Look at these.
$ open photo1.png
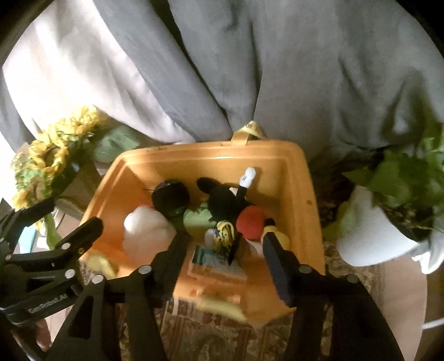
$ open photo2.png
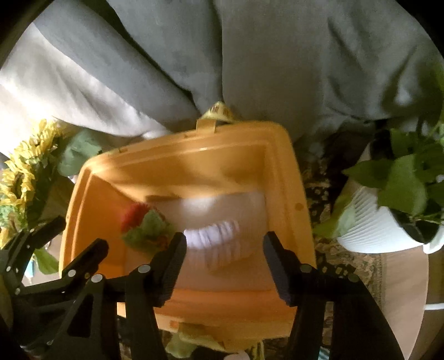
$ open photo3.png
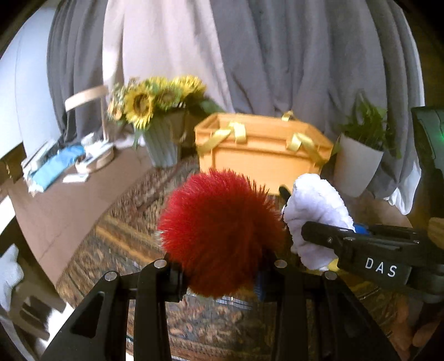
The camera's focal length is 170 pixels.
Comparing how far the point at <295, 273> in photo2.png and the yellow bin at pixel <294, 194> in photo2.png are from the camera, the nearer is the point at <295, 273> in photo2.png.
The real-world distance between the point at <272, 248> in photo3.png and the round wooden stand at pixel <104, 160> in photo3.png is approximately 64.1 cm.
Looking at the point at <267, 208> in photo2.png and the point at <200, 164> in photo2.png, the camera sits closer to the point at <200, 164> in photo2.png.
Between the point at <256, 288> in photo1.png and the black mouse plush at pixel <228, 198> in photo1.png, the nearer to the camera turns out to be the point at <256, 288> in photo1.png.
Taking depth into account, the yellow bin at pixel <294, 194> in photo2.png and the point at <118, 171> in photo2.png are 22.9 cm apart.
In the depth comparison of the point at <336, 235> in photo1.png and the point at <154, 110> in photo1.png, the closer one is the point at <336, 235> in photo1.png.
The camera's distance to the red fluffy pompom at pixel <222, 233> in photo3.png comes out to 8.5 cm.
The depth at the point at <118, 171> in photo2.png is 21.4 cm.
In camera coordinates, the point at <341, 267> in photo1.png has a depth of 22.2 cm.
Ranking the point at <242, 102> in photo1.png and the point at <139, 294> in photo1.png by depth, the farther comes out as the point at <242, 102> in photo1.png.
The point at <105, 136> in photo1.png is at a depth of 25.2 cm.
